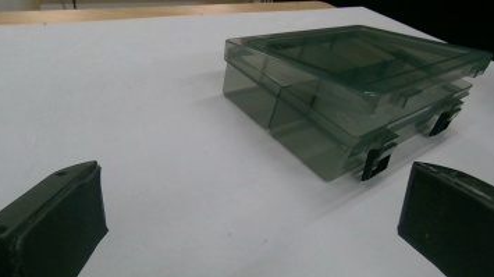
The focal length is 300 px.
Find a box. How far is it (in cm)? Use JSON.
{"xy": [349, 91], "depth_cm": 17.1}
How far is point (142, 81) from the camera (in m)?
0.269
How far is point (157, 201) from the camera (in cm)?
17.6
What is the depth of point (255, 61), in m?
0.225
